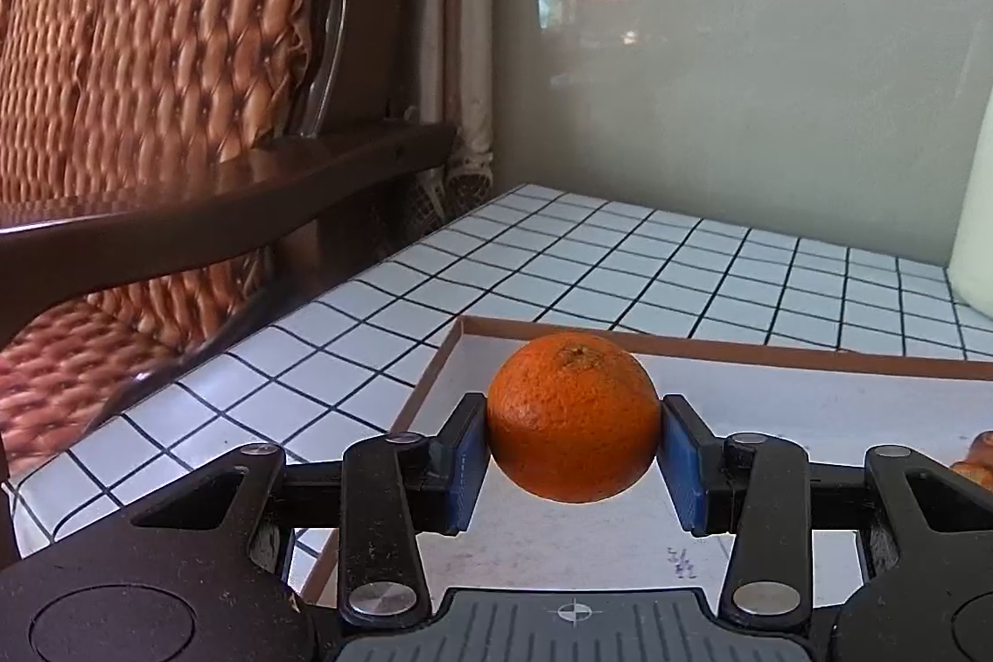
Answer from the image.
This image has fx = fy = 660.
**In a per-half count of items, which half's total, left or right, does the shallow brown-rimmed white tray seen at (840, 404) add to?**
right

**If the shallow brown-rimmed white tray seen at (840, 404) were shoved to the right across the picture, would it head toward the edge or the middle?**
the edge

